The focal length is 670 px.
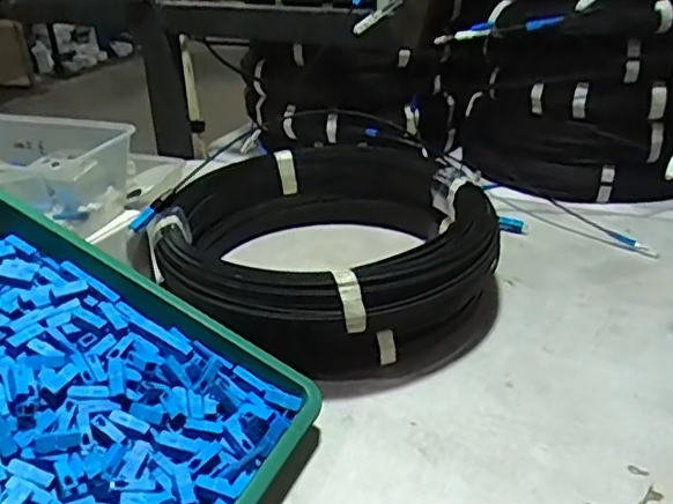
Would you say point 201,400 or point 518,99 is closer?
point 201,400

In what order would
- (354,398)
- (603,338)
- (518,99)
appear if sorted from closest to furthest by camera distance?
1. (354,398)
2. (603,338)
3. (518,99)

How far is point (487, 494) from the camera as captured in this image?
410 millimetres

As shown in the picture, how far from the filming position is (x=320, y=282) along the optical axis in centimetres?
47.8

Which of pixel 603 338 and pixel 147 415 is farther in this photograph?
pixel 603 338

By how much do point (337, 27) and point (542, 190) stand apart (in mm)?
297

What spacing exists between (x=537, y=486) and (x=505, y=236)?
32.8 centimetres

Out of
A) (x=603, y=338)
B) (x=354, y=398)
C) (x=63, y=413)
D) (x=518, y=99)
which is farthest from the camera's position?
(x=518, y=99)

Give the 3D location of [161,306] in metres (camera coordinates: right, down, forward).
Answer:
(-0.124, 0.039, 0.477)

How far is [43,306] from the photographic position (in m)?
0.461

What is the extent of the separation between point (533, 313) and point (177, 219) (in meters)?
0.317

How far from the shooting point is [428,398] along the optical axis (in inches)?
19.17

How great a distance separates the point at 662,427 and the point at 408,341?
180 millimetres

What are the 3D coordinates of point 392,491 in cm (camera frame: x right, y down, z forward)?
(3.5, 14.8, 41.6)

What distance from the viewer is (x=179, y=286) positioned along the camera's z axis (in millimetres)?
512

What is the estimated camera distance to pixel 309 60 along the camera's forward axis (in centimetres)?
79.0

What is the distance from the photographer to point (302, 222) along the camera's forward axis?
74.0 cm

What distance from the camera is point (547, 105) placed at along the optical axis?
2.460 feet

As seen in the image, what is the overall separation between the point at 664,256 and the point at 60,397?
1.812 feet

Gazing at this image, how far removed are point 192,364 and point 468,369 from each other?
211 millimetres

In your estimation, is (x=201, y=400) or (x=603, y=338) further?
(x=603, y=338)

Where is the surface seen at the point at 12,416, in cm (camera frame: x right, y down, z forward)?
(-18.7, 9.5, 38.7)

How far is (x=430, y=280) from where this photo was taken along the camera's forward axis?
49.9 cm
